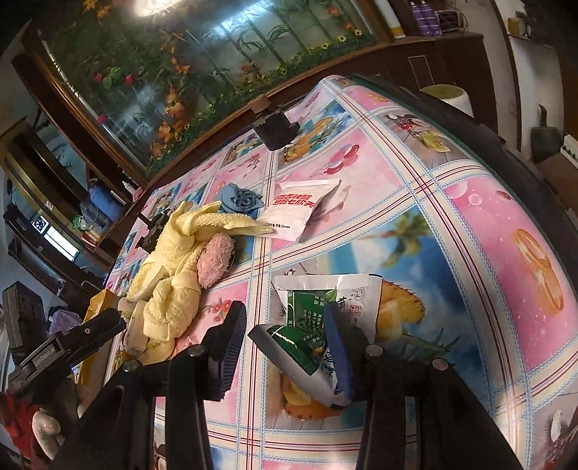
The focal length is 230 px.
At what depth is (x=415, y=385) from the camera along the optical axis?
5.9 centimetres

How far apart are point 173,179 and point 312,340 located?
1524mm

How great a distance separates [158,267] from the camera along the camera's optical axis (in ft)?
0.779

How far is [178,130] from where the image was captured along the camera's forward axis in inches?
47.24

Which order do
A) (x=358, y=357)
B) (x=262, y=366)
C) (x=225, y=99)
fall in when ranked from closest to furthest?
(x=358, y=357), (x=262, y=366), (x=225, y=99)

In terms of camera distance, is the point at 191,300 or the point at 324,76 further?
the point at 324,76

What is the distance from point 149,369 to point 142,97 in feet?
5.104

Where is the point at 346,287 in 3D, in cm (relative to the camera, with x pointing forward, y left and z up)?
(13.6, -3.6, -3.2)

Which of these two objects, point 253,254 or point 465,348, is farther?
point 253,254

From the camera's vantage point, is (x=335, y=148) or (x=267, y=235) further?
(x=335, y=148)

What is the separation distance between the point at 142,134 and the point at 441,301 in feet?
5.475

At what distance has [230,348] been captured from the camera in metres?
0.082

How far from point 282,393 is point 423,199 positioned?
15.7cm

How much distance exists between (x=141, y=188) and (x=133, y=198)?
3.56 inches

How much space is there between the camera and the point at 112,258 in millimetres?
1801

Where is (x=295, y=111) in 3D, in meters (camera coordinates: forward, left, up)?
(0.462, -0.016, 0.277)

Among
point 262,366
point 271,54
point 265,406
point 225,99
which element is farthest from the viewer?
point 225,99

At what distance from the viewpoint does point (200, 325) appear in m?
0.194

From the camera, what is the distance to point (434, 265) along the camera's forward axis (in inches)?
4.38

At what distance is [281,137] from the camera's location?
350 millimetres

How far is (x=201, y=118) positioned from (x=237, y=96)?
0.257 m

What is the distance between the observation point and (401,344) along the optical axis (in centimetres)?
9.9

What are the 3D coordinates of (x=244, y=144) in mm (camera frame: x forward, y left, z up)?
(492, 100, 209)
